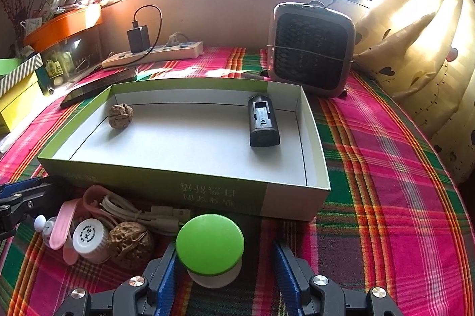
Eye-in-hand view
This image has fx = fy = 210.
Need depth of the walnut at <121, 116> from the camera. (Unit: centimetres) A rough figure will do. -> Roughly 19 centimetres.
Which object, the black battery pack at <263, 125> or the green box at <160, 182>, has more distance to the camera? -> The black battery pack.
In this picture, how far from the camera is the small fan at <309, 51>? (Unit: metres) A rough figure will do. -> Roughly 0.21 metres.
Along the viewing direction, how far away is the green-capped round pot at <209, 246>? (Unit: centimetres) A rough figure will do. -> Roughly 10 centimetres.
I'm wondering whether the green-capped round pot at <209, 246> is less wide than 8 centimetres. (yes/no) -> Yes.
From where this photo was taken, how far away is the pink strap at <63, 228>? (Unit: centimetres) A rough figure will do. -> Roughly 11 centimetres.
